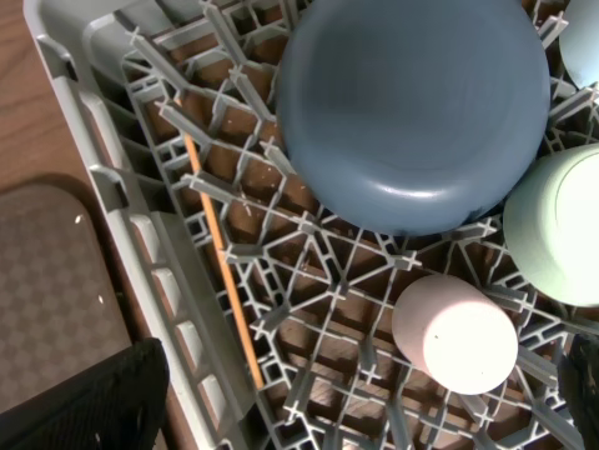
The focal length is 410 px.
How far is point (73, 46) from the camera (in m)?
0.285
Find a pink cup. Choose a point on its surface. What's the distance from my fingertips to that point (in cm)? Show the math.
Where the fingertips would meet: at (357, 372), depth ≈ 9.5 cm
Pink cup: at (454, 335), depth ≈ 23.8 cm
Forward = object depth − fingertip depth = 23.8 − 9.5 = 14.3 cm
Right of the fingertips ≈ 5.7 cm
Down from the fingertips ≈ 3.1 cm
Straight-line distance = √(forward² + right² + down²) = √(14.3² + 5.7² + 3.1²) = 15.7 cm
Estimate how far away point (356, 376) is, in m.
0.335
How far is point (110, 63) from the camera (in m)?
0.328
